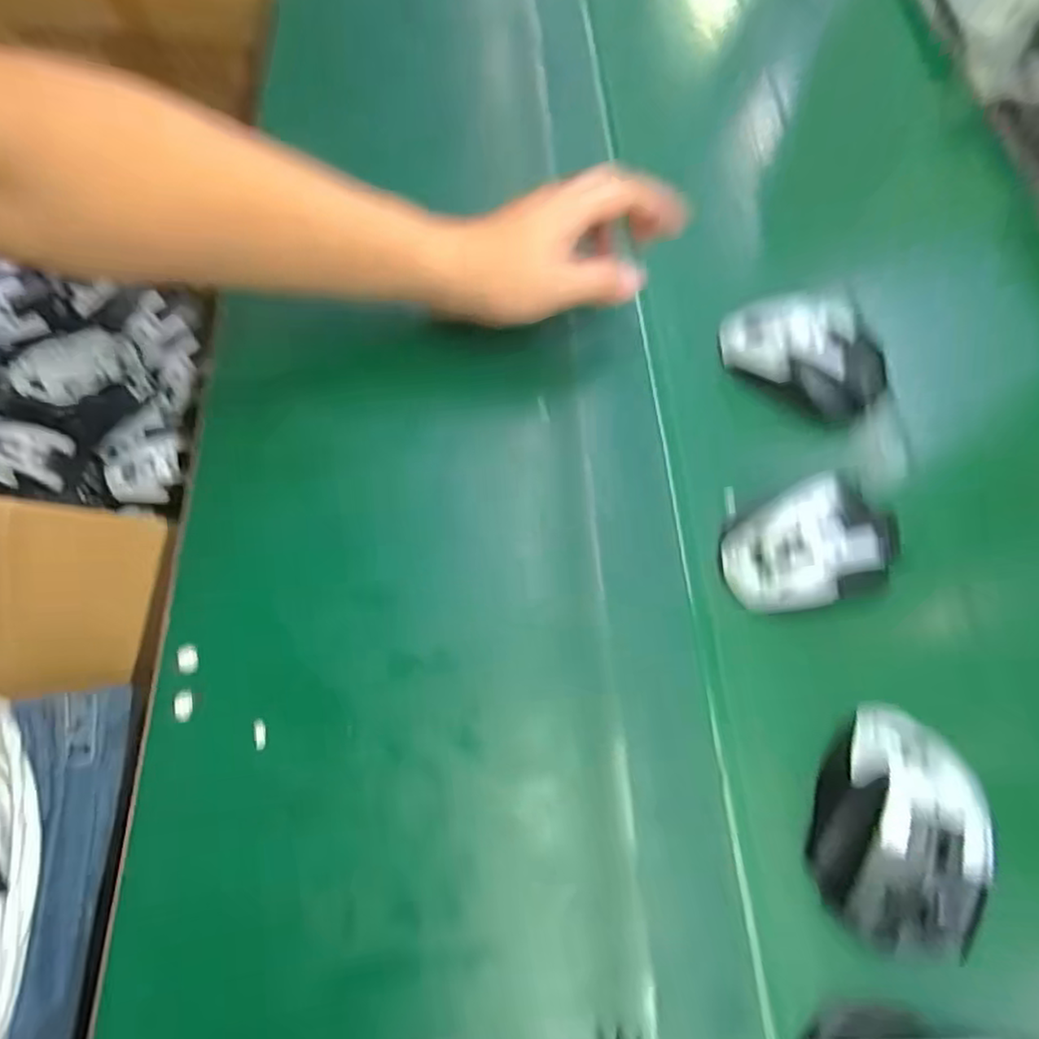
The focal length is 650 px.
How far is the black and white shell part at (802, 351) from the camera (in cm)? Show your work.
Edge pixels: (720, 359), (885, 359)
Physical size ~ 11.4 cm
Size in pixels = 885 - 720 = 165 px
Depth = focal length * physical size / size in pixels = 650 * 11.4 / 165 = 44.9 cm
